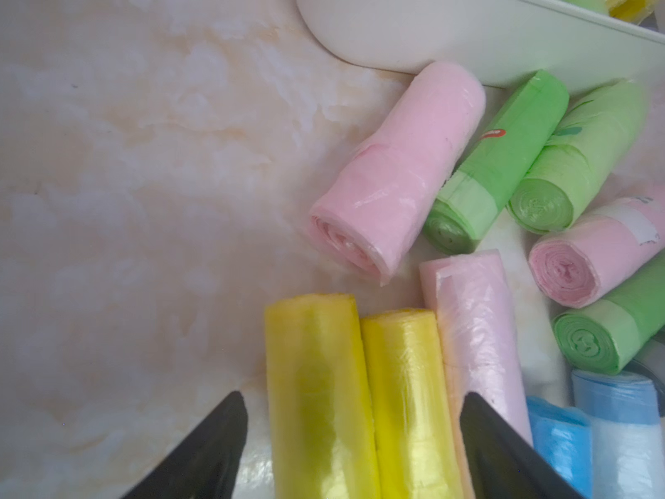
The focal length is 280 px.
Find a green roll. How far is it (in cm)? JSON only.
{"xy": [474, 196], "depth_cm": 16.9}
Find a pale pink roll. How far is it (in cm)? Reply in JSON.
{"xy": [368, 215], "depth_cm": 13.9}
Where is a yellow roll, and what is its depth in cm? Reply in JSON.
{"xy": [318, 394], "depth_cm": 12.4}
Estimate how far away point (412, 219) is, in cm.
14.8
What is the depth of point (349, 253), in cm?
16.9
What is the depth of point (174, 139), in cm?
15.8
